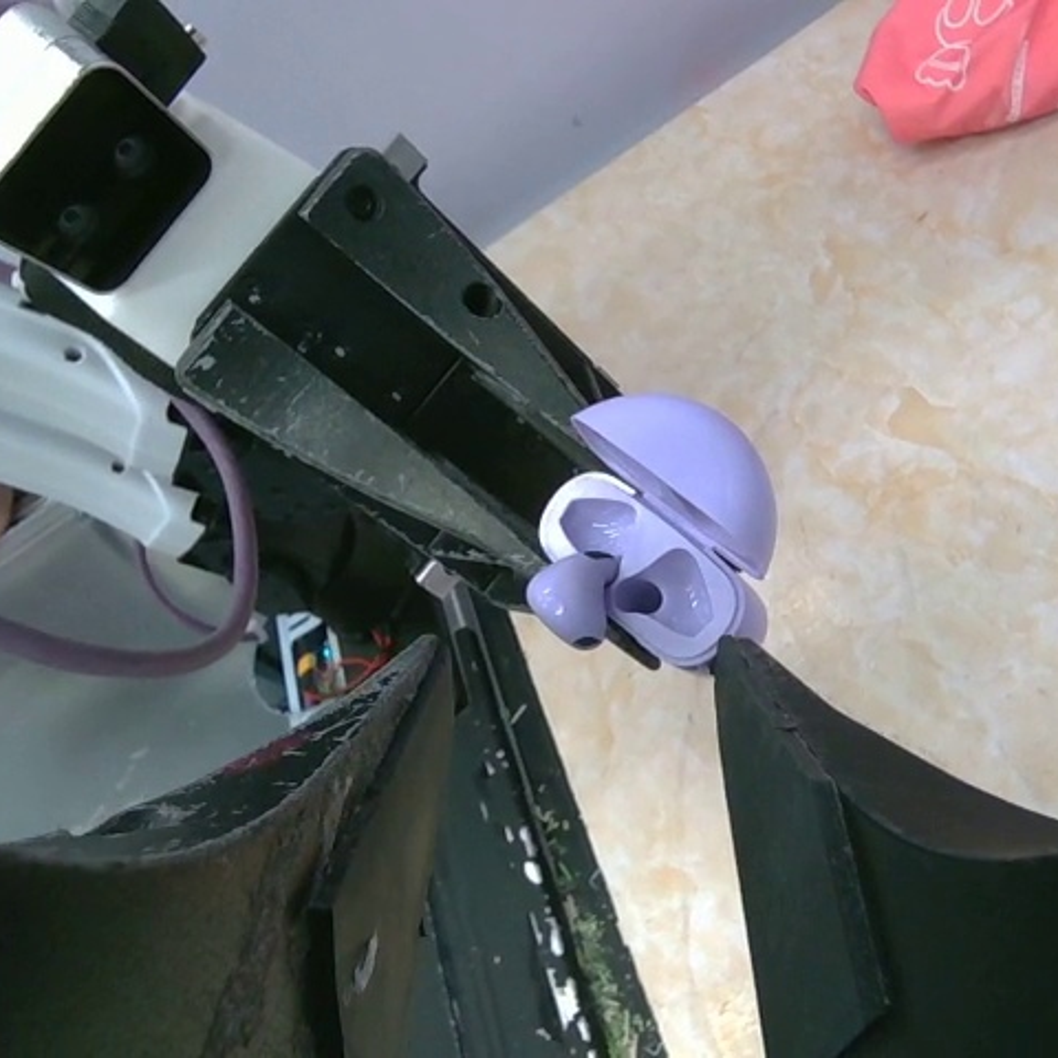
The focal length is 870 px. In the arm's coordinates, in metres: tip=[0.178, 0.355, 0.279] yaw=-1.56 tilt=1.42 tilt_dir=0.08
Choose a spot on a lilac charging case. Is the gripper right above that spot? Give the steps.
Lilac charging case: pixel (686, 512)
Where the gripper would land: (591, 655)
Gap right in the image ≈ 0.020 m
Gap up in the image ≈ 0.022 m
Image right, in the arm's axes = (cos(yaw), sin(yaw)) = (cos(-1.56), sin(-1.56)) = (0.011, -1.000)
Image up, in the arm's axes = (-sin(yaw), cos(yaw)) = (1.000, 0.011)
Move = gap right × image right + gap up × image up = 0.020 × (0.011, -1.000) + 0.022 × (1.000, 0.011) = (0.022, -0.020) m
New position = tip + move = (0.178, 0.355) + (0.022, -0.020) = (0.200, 0.335) m
Distance to move = √(0.022² + (-0.020)²) = 0.030 m
Lined up (within 0.02 m)? 0.030 ≥ 0.02, so no
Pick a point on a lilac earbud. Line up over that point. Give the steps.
Lilac earbud: pixel (569, 589)
Where the gripper would land: (591, 655)
Gap right in the image ≈ -0.002 m
Gap up in the image ≈ 0.011 m
Image right, in the arm's axes = (cos(yaw), sin(yaw)) = (cos(-1.56), sin(-1.56)) = (0.011, -1.000)
Image up, in the arm's axes = (-sin(yaw), cos(yaw)) = (1.000, 0.011)
Move = gap right × image right + gap up × image up = -0.002 × (0.011, -1.000) + 0.011 × (1.000, 0.011) = (0.011, 0.002) m
New position = tip + move = (0.178, 0.355) + (0.011, 0.002) = (0.189, 0.357) m
Distance to move = √(0.011² + 0.002²) = 0.011 m
Lined up to begin with (within 0.02 m)? 0.011 < 0.02, so yes
